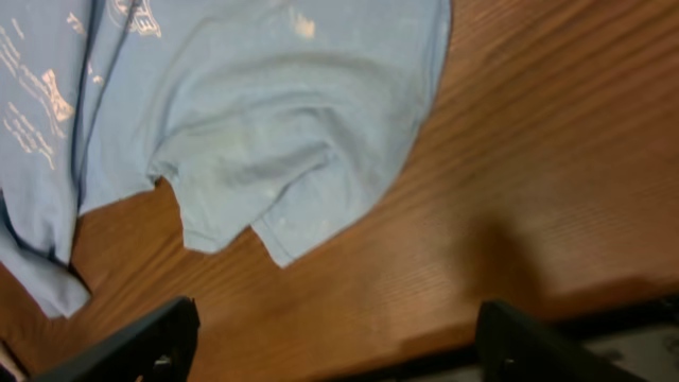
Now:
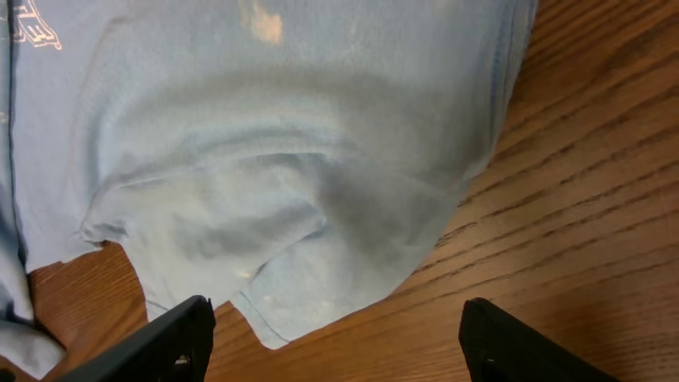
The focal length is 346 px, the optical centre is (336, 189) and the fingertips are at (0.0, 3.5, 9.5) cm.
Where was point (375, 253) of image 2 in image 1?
[363, 178]
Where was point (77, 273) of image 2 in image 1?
[123, 215]
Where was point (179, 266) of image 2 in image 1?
[219, 195]
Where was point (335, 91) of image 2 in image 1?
[343, 68]
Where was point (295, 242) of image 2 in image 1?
[309, 170]
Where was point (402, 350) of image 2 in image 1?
[380, 259]
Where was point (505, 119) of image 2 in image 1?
[438, 86]
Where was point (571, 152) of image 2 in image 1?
[475, 107]
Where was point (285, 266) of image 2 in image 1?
[299, 193]
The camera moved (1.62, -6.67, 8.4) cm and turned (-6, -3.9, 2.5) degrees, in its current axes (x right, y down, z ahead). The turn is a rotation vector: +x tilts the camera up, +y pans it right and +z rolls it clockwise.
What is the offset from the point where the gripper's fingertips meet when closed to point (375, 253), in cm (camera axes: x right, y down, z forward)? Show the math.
Same point in image 1: (363, 178)
Lens distortion: small
Without the rotation = (363, 178) rotated by (6, 3.9, -2.5) degrees = (386, 140)
Shift in y = 140 − 253 = -113 px
Pixels from centre = 140 − 189 = -49 px
Depth = (focal length × move down − pixels from centre × move ahead) ÷ shift = (346 × (-6.67) − (-49) × 8.4) ÷ (-113) = (-2307.82 − (-411.6)) ÷ (-113) = -1896.22 ÷ (-113) = 16.8 cm
Right of the camera = (x − centre x) × depth ÷ focal length = (375 − 336) × 16.8 ÷ 346 = 1.9 cm
Down from the camera = (y − centre y) × depth ÷ focal length = (253 − 189) × 16.8 ÷ 346 = 3.1 cm
From the fingertips = (right, down, depth) − fingertips = (1.9, 3.1, 16.8) − (0.0, 3.5, 9.5) = (1.9, -0.4, 7.3) cm
Between the fingers? no
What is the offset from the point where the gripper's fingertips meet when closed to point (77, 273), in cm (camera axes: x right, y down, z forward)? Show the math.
Same point in image 1: (123, 215)
Lens distortion: small
Without the rotation = (123, 215) rotated by (6, 3.9, -2.5) degrees = (155, 187)
Shift in y = 187 − 273 = -86 px
Pixels from centre = 187 − 189 = -2 px
Depth = (focal length × move down − pixels from centre × move ahead) ÷ shift = (346 × (-6.67) − (-2) × 8.4) ÷ (-86) = (-2307.82 − (-16.8)) ÷ (-86) = -2291.02 ÷ (-86) = 26.6 cm
Right of the camera ≈ -20.2 cm
Down from the camera ≈ 6.5 cm
From the fingertips = (right, down, depth) − fingertips = (-20.2, 6.5, 26.6) − (0.0, 3.5, 9.5) = (-20.2, 3.0, 17.1) cm
Between the fingers? no
